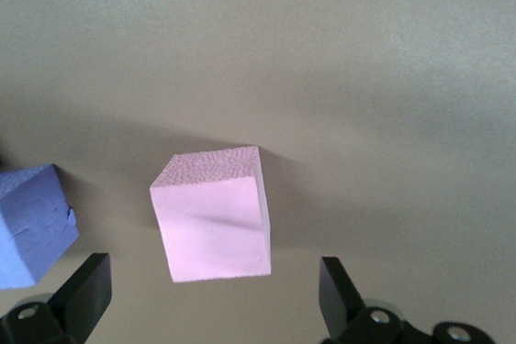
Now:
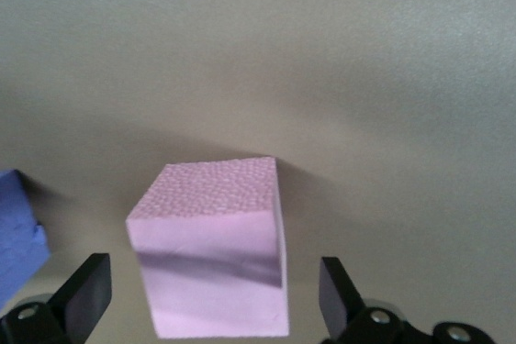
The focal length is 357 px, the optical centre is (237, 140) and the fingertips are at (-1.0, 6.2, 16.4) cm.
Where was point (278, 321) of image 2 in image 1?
[262, 263]
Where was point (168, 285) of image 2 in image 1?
[180, 238]
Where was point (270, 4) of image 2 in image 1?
[250, 31]
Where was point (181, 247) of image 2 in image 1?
[189, 207]
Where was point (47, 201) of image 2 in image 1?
[77, 189]
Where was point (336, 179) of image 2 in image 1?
[308, 163]
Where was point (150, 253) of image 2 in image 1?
[166, 213]
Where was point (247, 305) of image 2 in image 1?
[239, 251]
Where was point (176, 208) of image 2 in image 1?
[185, 179]
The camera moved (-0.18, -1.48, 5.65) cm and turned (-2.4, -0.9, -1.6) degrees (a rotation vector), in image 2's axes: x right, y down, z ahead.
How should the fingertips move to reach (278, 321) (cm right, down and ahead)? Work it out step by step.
Same point in image 1: (262, 263)
Lens distortion: small
Corrected for the turn = (262, 263) rotated by (2.4, 0.9, 1.6) degrees = (264, 247)
Disparity in y = 247 − 321 = -74 px
Pixels from centre = 247 − 140 = 107 px
Depth = (focal length × move down − pixels from centre × move ahead) / disparity = (357 × (-1.48) − 107 × 5.65) / (-74) = (-528.36 − 604.55) / (-74) = -1132.91 / (-74) = 15.3 cm
Right of the camera = (x − centre x) × depth / focal length = (278 − 237) × 15.3 / 357 = 1.8 cm
Down from the camera = (y − centre y) × depth / focal length = (321 − 140) × 15.3 / 357 = 7.8 cm
Offset = (right, down, depth) − fingertips = (1.8, 7.8, 15.3) − (-1.0, 6.2, 16.4) = (2.8, 1.6, -1.1) cm
Between the fingers? maybe
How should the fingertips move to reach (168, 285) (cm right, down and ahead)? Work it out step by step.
Same point in image 1: (180, 238)
Lens distortion: small
Corrected for the turn = (180, 238) rotated by (2.4, 0.9, 1.6) degrees = (184, 220)
Disparity in y = 220 − 285 = -65 px
Pixels from centre = 220 − 140 = 80 px
Depth = (focal length × move down − pixels from centre × move ahead) / disparity = (357 × (-1.48) − 80 × 5.65) / (-65) = (-528.36 − 452) / (-65) = -980.36 / (-65) = 15.1 cm
Right of the camera = (x − centre x) × depth / focal length = (168 − 237) × 15.1 / 357 = -2.9 cm
Down from the camera = (y − centre y) × depth / focal length = (285 − 140) × 15.1 / 357 = 6.1 cm
Offset = (right, down, depth) − fingertips = (-2.9, 6.1, 15.1) − (-1.0, 6.2, 16.4) = (-1.9, -0.1, -1.3) cm
Between the fingers? yes
